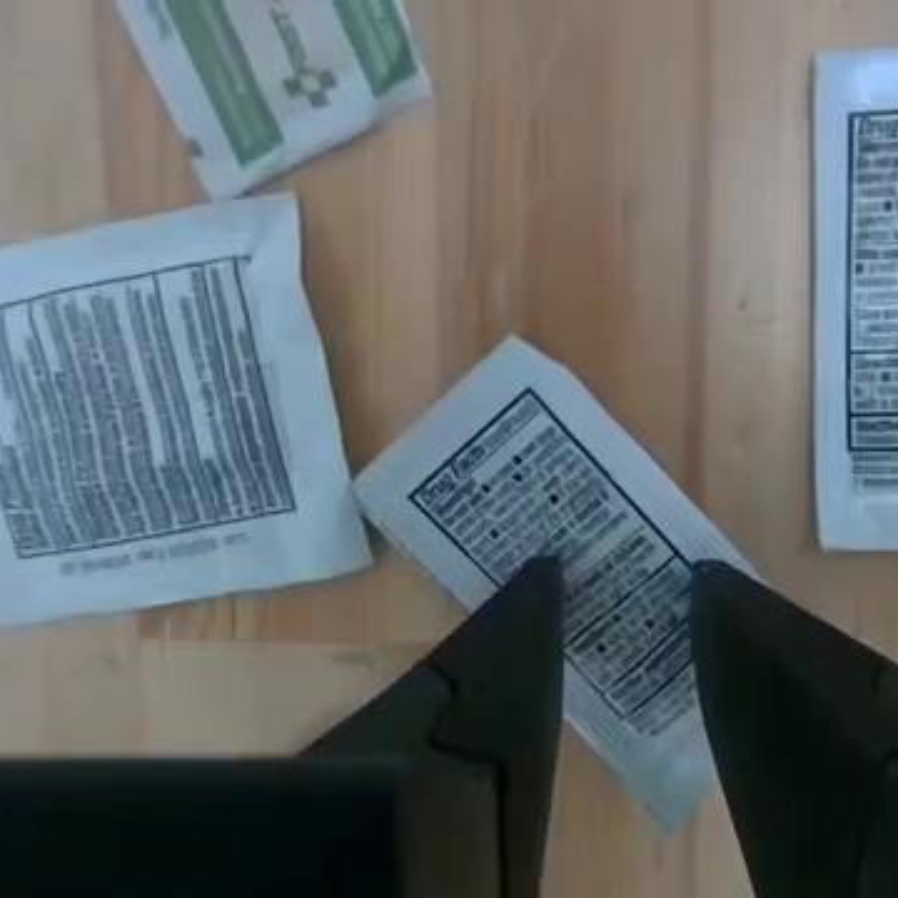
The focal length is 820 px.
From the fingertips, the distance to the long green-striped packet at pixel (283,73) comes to 3in.
